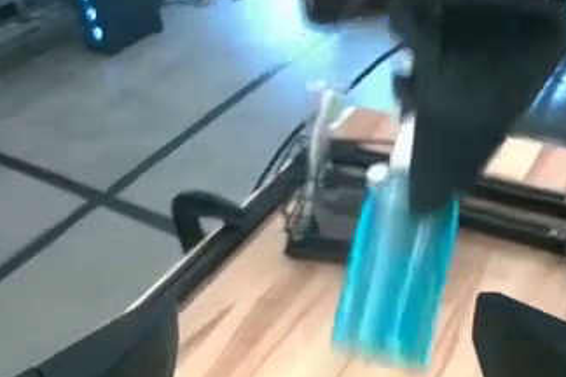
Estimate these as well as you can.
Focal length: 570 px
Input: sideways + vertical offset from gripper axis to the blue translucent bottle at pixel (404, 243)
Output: right: 0.033 m / down: 0.023 m
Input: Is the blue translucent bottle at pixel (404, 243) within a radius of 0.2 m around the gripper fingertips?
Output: yep
